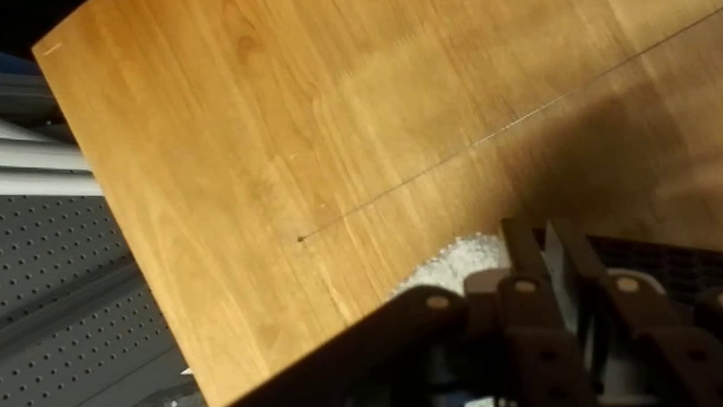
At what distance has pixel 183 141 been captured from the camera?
1.521ft

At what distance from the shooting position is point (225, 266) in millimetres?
472

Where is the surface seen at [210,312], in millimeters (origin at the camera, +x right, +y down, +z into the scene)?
(-112, 82, 488)

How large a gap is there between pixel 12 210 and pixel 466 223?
90.0 cm

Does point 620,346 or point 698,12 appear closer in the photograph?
point 620,346

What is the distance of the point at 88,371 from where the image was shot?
3.526 ft

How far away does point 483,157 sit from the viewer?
0.367 metres

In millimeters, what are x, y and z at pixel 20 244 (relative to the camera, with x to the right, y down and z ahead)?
(-531, 62, 1041)

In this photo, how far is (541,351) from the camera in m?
0.097

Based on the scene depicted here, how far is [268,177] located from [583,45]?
0.227 metres

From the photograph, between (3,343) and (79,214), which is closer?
(3,343)

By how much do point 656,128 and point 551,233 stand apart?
7.74 inches

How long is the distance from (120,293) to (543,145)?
0.805 meters

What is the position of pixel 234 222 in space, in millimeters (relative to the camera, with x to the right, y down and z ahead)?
(-90, 14, 460)

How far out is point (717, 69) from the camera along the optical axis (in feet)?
0.989

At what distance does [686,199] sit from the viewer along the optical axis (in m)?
0.322

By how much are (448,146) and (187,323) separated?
258 millimetres

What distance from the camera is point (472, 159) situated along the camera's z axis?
0.371 metres

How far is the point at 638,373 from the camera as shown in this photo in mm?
102

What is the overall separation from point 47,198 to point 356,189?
2.835 feet

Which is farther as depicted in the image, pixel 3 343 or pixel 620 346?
pixel 3 343

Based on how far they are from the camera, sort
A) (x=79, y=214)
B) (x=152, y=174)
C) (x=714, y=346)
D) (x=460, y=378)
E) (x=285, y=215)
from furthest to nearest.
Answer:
(x=79, y=214) → (x=152, y=174) → (x=285, y=215) → (x=460, y=378) → (x=714, y=346)

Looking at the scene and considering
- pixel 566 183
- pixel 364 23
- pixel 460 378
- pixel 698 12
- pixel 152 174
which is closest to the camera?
pixel 460 378
